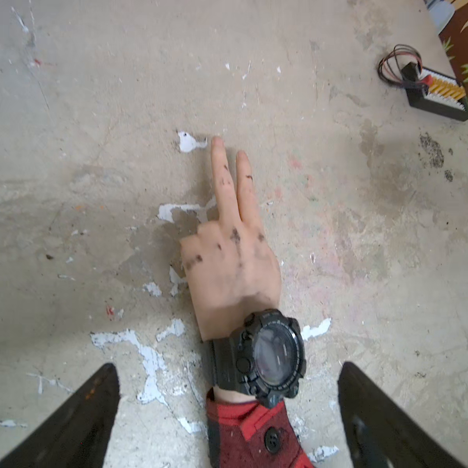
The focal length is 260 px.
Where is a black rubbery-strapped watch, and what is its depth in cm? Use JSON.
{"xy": [253, 363], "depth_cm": 16.0}
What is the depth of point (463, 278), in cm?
36.3
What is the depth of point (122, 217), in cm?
22.3
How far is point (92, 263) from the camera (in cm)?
20.7
